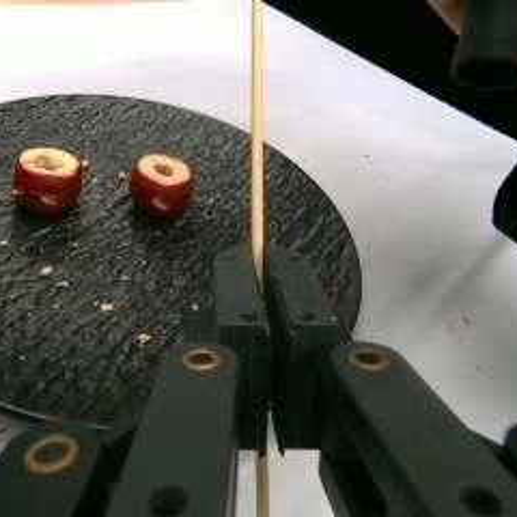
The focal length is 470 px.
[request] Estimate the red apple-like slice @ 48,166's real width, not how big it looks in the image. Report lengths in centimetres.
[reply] 2.8 centimetres
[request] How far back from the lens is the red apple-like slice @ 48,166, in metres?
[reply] 0.210 metres
